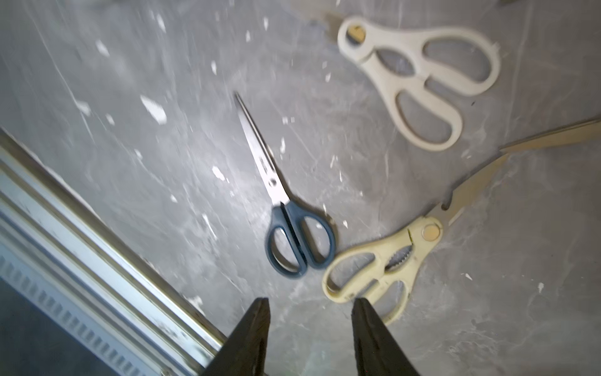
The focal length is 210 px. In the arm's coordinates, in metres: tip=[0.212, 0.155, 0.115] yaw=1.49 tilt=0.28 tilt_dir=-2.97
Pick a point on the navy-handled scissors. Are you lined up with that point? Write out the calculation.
Navy-handled scissors: at (294, 234)
Spot straight below the gripper: (316, 222)
Gap right in the image ≈ -0.021 m
Gap up in the image ≈ -0.014 m
Image right, in the arm's axes = (cos(yaw), sin(yaw)) = (cos(1.49), sin(1.49)) = (0.081, 0.997)
Image up, in the arm's axes = (-sin(yaw), cos(yaw)) = (-0.997, 0.081)
Move = gap right × image right + gap up × image up = -0.021 × (0.081, 0.997) + (-0.014) × (-0.997, 0.081) = (0.012, -0.022) m
Target = tip + move = (0.212, 0.155) + (0.012, -0.022) = (0.224, 0.133) m
Length of the move = √(0.012² + (-0.022)²) = 0.025 m
Lined up (within 0.02 m)? 0.025 ≥ 0.02, so no
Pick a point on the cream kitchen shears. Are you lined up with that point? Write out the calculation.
Cream kitchen shears: at (383, 263)
Spot straight below the gripper: (316, 222)
Gap right in the image ≈ 0.065 m
Gap up in the image ≈ -0.035 m
Image right, in the arm's axes = (cos(yaw), sin(yaw)) = (cos(1.49), sin(1.49)) = (0.081, 0.997)
Image up, in the arm's axes = (-sin(yaw), cos(yaw)) = (-0.997, 0.081)
Move = gap right × image right + gap up × image up = 0.065 × (0.081, 0.997) + (-0.035) × (-0.997, 0.081) = (0.040, 0.062) m
Target = tip + move = (0.212, 0.155) + (0.040, 0.062) = (0.252, 0.217) m
Length of the move = √(0.040² + 0.062²) = 0.074 m
Lined up (within 0.02 m)? 0.074 ≥ 0.02, so no
